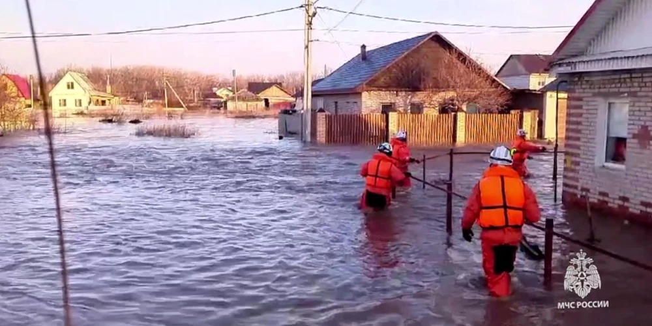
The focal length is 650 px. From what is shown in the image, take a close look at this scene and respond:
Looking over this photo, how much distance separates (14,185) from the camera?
54.6ft

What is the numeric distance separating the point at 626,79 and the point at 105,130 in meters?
40.3

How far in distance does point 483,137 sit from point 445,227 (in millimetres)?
22048

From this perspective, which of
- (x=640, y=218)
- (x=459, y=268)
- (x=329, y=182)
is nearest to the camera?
(x=459, y=268)

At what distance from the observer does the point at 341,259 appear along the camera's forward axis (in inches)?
341

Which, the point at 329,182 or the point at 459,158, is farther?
the point at 459,158

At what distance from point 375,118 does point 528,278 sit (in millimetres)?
23436

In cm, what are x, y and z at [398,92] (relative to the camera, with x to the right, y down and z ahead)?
(374, -364, 3347)

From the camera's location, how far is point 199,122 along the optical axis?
2202 inches

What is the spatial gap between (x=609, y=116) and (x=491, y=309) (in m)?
5.97

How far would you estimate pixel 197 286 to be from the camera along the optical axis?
24.6ft

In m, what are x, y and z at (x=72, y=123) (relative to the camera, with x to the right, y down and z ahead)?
(-21.64, -3.36, 55.47)

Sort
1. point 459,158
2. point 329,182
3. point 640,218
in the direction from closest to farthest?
point 640,218 < point 329,182 < point 459,158

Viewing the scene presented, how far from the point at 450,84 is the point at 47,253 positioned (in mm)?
26617

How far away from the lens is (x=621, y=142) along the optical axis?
35.7 ft

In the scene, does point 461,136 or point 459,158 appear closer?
point 459,158

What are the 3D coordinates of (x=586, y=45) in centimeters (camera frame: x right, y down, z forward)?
(460, -208, 1148)

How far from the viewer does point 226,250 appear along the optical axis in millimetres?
9250

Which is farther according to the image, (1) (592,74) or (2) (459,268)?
(1) (592,74)

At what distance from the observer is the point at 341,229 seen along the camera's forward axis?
1064 centimetres

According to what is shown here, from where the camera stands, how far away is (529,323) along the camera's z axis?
6152 millimetres

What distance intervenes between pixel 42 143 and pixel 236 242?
2585 cm

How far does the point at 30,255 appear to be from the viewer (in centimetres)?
895
